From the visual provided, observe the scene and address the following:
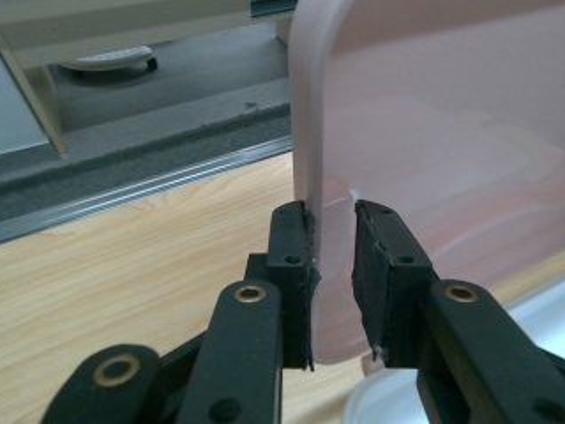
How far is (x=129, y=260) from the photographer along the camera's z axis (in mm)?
369

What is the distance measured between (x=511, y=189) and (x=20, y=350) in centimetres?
37.5

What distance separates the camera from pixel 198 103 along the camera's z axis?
162.3 centimetres

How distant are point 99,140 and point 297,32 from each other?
155.4cm

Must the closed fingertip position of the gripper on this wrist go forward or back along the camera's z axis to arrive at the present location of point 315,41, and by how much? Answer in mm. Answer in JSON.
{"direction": "back", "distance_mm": 30}

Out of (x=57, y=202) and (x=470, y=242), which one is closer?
(x=470, y=242)

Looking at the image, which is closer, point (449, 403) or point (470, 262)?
point (449, 403)

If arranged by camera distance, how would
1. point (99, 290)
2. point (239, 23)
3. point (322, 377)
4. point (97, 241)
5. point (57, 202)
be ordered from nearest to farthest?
point (322, 377) → point (99, 290) → point (97, 241) → point (57, 202) → point (239, 23)

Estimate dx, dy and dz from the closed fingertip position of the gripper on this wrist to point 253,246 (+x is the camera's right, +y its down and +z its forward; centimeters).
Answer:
(-4.1, 2.6, 26.5)

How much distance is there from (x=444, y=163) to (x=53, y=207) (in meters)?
1.33

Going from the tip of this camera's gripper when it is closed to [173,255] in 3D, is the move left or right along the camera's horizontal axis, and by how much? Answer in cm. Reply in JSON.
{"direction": "left", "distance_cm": 11.7}

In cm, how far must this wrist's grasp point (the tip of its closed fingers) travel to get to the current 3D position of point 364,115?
6.4

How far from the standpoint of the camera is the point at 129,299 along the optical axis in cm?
34.1

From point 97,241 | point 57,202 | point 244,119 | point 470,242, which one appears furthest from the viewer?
point 244,119

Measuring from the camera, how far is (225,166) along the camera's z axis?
1.35 m

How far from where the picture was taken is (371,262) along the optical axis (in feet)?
0.29

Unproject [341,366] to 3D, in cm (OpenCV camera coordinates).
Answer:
(4.6, 12.1, 29.9)

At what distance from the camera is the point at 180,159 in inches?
54.58

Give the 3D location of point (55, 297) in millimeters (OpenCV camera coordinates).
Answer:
(-202, 76, 344)

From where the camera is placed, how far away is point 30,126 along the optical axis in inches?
51.58

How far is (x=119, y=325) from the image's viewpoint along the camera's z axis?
1.065 feet

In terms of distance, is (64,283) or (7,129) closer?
(64,283)

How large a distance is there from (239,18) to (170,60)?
61.7 centimetres

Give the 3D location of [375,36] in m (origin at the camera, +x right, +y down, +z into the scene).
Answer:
(0.031, -0.059, 0.127)

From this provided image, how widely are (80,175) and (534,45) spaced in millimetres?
1424

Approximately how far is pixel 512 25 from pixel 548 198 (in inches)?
4.24

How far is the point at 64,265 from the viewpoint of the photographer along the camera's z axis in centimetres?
36.6
